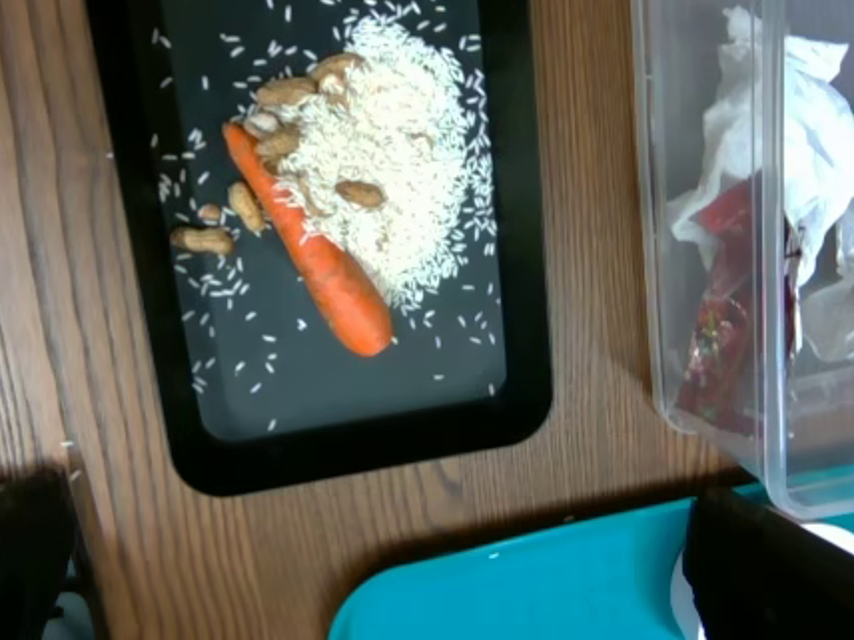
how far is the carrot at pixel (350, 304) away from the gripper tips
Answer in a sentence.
The distance separating the carrot at pixel (350, 304) from the fingertips is 219 millimetres.
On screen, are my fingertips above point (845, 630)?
Yes.
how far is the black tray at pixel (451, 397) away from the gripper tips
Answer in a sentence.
The distance separating the black tray at pixel (451, 397) from the fingertips is 265 millimetres.
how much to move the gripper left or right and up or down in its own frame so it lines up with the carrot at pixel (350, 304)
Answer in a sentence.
The in-plane displacement from the gripper axis to the carrot at pixel (350, 304) amounts to 15 millimetres to the left and 74 millimetres down.
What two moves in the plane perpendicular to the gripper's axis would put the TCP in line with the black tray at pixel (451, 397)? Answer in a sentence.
The sideways and vertical offset from the gripper's axis to the black tray at pixel (451, 397) is 39 millimetres to the right and 141 millimetres down.
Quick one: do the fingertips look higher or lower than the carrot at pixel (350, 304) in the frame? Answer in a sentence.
The fingertips are lower in the frame.
